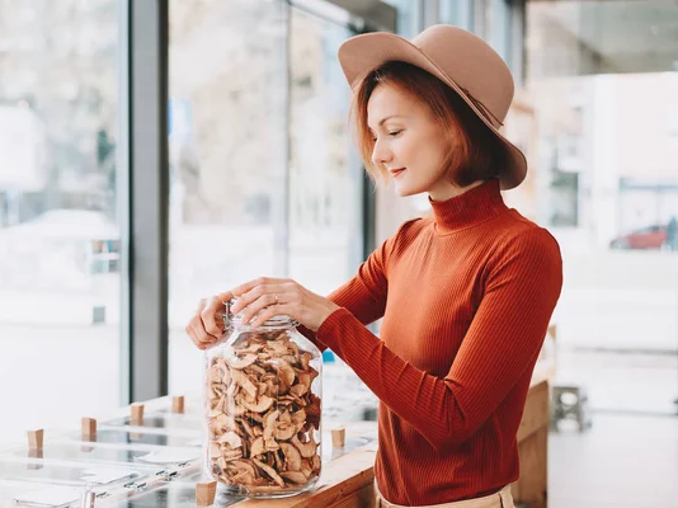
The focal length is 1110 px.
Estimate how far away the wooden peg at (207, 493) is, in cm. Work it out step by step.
Edges: (206, 480), (206, 506)
Actual size ≈ 4.1 cm
Size in pixels = 506 - 480 = 26 px
Distance = focal length × actual size / size in pixels = 1110 × 4.1 / 26 = 175.0 cm
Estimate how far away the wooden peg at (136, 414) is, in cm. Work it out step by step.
Edges: (137, 403), (136, 425)
Actual size ≈ 5.3 cm
Size in pixels = √((137 - 136)² + (425 - 403)²) = 22 px
Distance = focal length × actual size / size in pixels = 1110 × 5.3 / 22 = 267.4 cm
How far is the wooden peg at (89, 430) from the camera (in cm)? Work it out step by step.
Edges: (88, 417), (88, 441)
Actual size ≈ 5.3 cm
Size in pixels = 441 - 417 = 24 px
Distance = focal length × actual size / size in pixels = 1110 × 5.3 / 24 = 245.1 cm
